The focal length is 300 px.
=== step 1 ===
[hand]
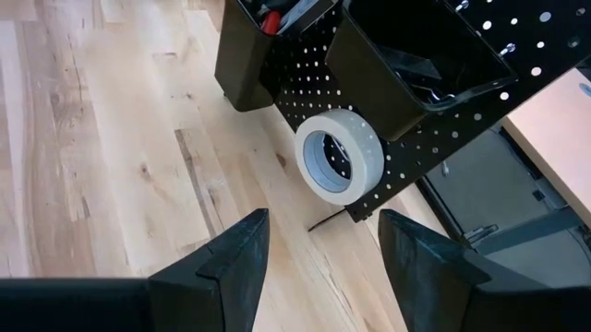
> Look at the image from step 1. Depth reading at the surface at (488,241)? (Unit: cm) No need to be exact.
132
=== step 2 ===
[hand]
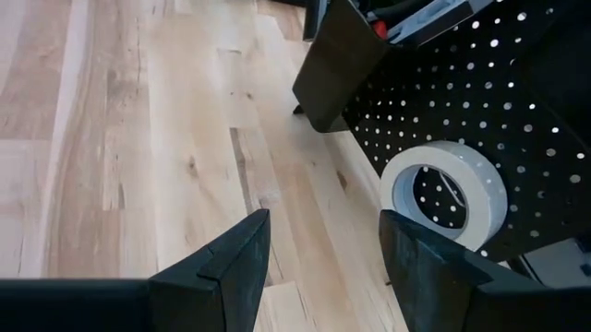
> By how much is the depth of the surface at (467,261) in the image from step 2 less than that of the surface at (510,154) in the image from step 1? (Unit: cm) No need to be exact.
208
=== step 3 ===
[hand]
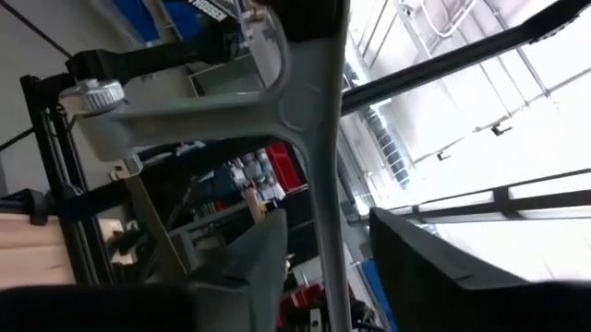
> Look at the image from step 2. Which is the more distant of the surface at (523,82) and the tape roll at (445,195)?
tape roll at (445,195)
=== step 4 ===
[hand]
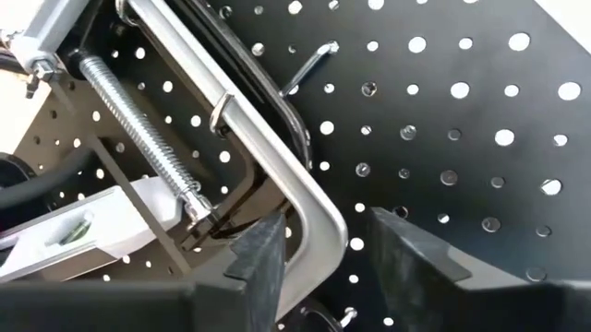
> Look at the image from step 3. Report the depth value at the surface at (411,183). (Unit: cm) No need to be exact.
388
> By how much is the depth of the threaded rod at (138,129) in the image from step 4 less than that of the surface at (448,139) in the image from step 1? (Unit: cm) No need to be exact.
15
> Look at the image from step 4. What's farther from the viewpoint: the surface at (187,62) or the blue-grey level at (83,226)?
blue-grey level at (83,226)
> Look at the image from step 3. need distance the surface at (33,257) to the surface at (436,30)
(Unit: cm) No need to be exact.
338
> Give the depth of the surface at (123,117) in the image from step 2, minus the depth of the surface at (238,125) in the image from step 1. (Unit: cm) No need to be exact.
-13
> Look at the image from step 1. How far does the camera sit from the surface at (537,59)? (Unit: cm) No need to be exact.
22
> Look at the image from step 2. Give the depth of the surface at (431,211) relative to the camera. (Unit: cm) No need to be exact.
33
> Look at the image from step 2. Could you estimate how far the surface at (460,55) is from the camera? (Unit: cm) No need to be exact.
28
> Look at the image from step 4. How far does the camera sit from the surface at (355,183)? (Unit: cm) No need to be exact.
14
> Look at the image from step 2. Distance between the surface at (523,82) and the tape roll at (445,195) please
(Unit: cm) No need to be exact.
12
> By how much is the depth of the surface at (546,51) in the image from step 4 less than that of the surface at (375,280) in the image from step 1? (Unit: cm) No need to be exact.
30
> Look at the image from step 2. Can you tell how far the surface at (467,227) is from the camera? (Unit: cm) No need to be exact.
27
